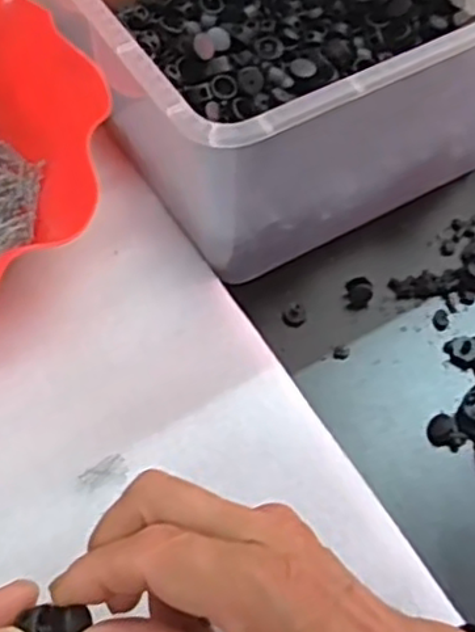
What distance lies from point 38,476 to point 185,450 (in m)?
0.070

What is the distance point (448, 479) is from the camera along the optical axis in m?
0.377

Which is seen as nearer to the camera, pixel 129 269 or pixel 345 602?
pixel 345 602

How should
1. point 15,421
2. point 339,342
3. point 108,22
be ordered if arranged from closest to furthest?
point 108,22
point 15,421
point 339,342

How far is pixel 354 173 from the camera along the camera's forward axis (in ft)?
1.326

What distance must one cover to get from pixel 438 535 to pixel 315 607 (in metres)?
0.138

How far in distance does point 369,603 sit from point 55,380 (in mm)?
192

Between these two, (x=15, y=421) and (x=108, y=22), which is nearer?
(x=108, y=22)

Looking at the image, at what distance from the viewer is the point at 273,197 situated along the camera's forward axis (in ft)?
1.231

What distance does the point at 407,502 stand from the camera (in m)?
0.367

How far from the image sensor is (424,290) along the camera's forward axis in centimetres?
43.9

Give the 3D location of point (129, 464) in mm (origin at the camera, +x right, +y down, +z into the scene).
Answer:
(-50, 69, 365)

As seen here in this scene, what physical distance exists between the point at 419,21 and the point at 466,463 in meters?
0.306

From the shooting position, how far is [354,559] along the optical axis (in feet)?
1.131

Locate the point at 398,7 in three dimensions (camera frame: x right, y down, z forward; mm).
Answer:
(108, -209, 538)

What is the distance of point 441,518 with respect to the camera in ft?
1.198

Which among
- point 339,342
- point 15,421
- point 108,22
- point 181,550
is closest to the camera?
point 181,550

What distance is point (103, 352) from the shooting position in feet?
1.314

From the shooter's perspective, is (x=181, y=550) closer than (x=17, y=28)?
Yes

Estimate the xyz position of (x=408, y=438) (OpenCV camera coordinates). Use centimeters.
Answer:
(8.2, 5.9, 38.9)

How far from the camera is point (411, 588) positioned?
339mm

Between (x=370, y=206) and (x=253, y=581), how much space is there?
26.2 centimetres

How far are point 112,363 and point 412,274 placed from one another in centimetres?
17.3
